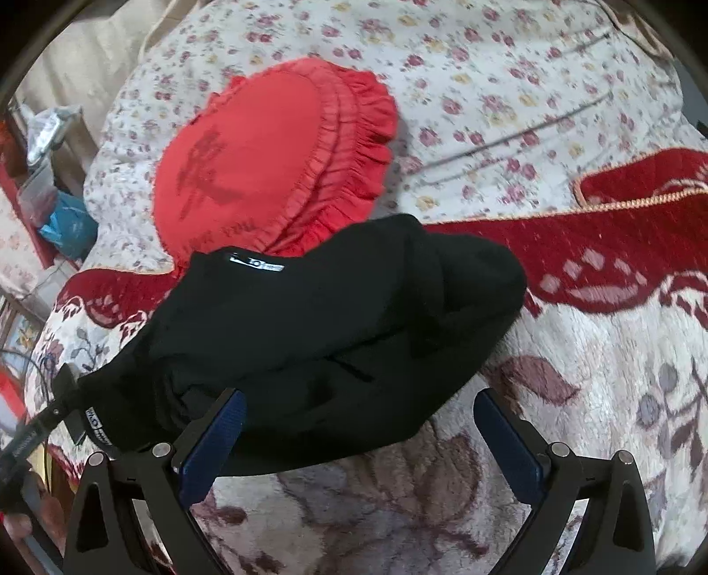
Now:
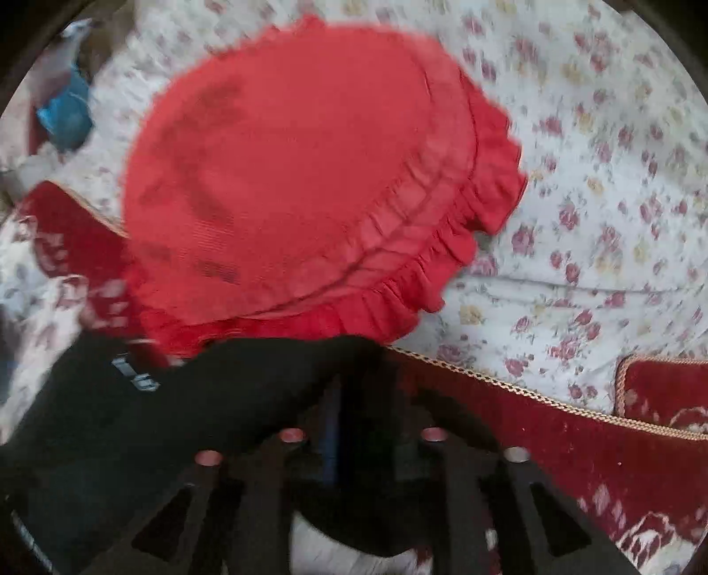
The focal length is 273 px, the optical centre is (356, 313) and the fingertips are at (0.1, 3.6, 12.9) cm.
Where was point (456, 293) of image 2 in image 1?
[407, 193]
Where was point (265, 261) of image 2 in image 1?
[267, 206]
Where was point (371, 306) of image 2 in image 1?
[340, 208]
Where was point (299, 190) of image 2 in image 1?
[271, 163]
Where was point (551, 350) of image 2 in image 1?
[502, 199]
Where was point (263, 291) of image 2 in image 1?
[273, 224]
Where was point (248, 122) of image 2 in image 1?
[230, 146]
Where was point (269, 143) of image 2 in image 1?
[247, 150]
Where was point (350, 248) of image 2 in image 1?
[310, 177]
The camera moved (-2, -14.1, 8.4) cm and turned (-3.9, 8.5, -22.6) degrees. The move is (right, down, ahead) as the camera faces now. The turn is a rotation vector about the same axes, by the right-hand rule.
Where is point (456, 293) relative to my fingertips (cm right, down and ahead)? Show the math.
Same point in image 1: (407, 193)
Lens distortion: too large to triangulate
Estimated depth ≈ 26.3 cm
Right of the camera ≈ 10.2 cm
Down from the camera ≈ -2.0 cm
From the fingertips = (right, down, depth) - fingertips = (10.2, -2.0, 26.3) - (0.1, 3.6, 12.9) = (10.1, -5.6, 13.4) cm
Between the fingers? no
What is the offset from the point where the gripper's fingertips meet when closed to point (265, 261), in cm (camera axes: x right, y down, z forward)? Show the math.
Same point in image 1: (267, 206)
Lens distortion: too large to triangulate
Estimated depth ≈ 17.1 cm
Right of the camera ≈ -6.0 cm
Down from the camera ≈ -3.5 cm
From the fingertips = (right, down, depth) - fingertips = (-6.0, -3.5, 17.1) - (0.1, 3.6, 12.9) = (-6.1, -7.1, 4.2) cm
Between the fingers? no
